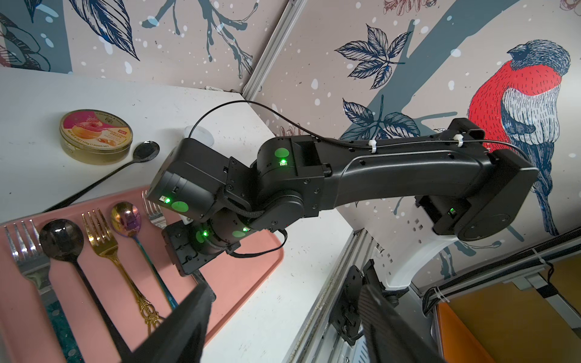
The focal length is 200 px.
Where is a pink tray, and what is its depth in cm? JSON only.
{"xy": [234, 276], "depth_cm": 38.8}
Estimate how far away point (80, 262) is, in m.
0.276
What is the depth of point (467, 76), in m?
0.546
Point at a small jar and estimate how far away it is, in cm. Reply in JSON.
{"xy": [95, 134], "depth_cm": 35.9}
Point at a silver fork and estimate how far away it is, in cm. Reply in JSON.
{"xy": [154, 212], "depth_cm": 36.3}
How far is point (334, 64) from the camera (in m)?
0.714
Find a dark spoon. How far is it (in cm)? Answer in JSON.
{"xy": [146, 152], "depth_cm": 42.3}
